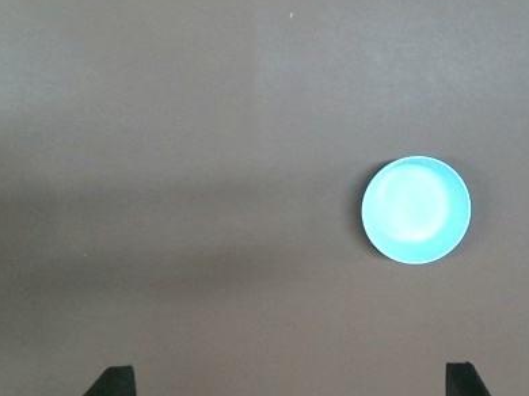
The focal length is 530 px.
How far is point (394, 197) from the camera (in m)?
0.613
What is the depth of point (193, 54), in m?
0.595
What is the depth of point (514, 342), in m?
0.644
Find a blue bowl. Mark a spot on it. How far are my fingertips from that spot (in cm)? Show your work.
Where the fingertips would meet: pixel (291, 373), depth ~ 16.4 cm
Blue bowl: pixel (418, 200), depth ~ 61.3 cm
Ahead = object depth - fingertip depth = 61.3 - 16.4 = 44.9 cm
Right of the fingertips ~ 11.8 cm
Down from the fingertips ~ -3.9 cm
Total distance = sqrt(ahead**2 + right**2 + down**2) = sqrt(44.9**2 + 11.8**2 + (-3.9)**2) = 46.6 cm
